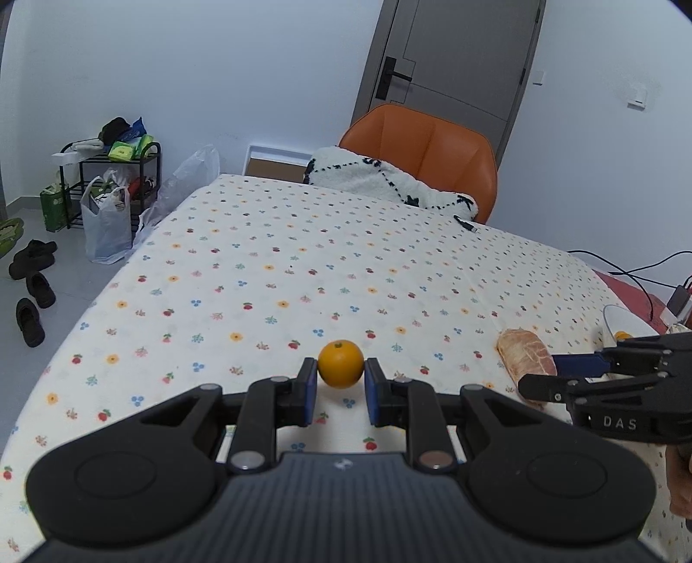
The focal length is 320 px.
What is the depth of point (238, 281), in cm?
24.4
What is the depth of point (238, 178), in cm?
43.7
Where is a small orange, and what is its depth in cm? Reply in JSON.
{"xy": [340, 360], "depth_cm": 15.0}
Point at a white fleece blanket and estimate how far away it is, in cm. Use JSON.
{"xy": [340, 169], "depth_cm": 80.6}
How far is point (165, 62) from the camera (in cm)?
117.3
